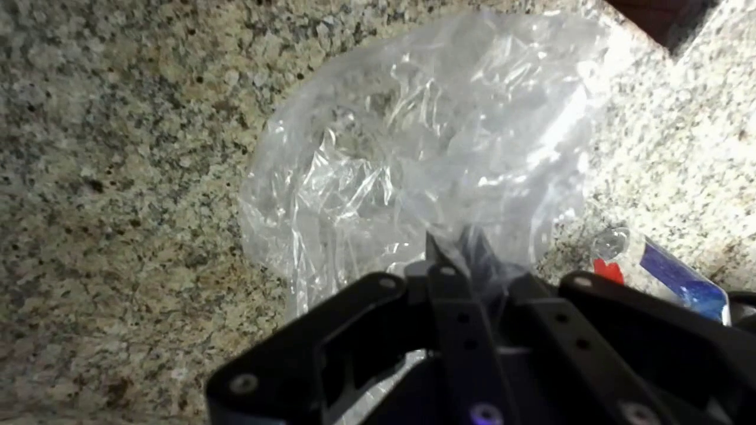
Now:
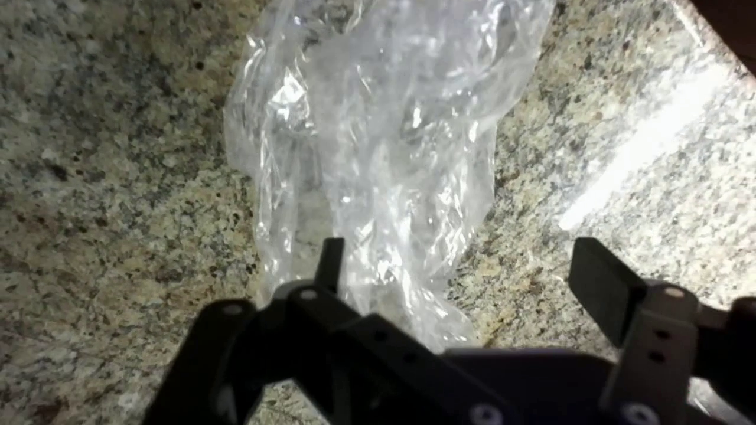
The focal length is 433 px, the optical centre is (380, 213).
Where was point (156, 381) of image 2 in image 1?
[197, 357]
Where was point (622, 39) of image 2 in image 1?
[526, 6]
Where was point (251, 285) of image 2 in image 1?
[266, 258]
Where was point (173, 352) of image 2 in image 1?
[208, 328]
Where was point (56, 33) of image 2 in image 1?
[83, 71]
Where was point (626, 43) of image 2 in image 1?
[529, 10]
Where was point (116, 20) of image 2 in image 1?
[129, 53]
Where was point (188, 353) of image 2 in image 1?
on the gripper
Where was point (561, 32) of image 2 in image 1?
[478, 9]
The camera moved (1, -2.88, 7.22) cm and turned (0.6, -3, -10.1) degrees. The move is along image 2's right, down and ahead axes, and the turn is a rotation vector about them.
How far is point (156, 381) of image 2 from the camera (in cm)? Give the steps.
In image 1: (197, 357)
Lens distortion: small
Without the rotation = (197, 357) rotated by (-0.6, 3, 10.1) degrees = (200, 327)
Shift in y = 327 - 381 = -54 px
Pixels from centre = 327 - 213 = 114 px
Depth = (focal length * move down - pixels from centre * move ahead) / shift = (433 * (-2.88) - 114 * 7.22) / (-54) = (-1247.04 - 823.08) / (-54) = -2070.12 / (-54) = 38.3 cm
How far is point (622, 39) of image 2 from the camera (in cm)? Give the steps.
In image 1: (526, 6)
Lens distortion: small
Without the rotation = (526, 6) rotated by (-0.6, 3, 10.1) degrees = (585, 38)
Shift in x = 585 - 622 = -37 px
Pixels from centre = 585 - 380 = 205 px
Depth = (focal length * move right - pixels from centre * move ahead) / shift = (433 * 1 - 205 * 7.22) / (-37) = (433 - 1480.1) / (-37) = -1047.1 / (-37) = 28.3 cm
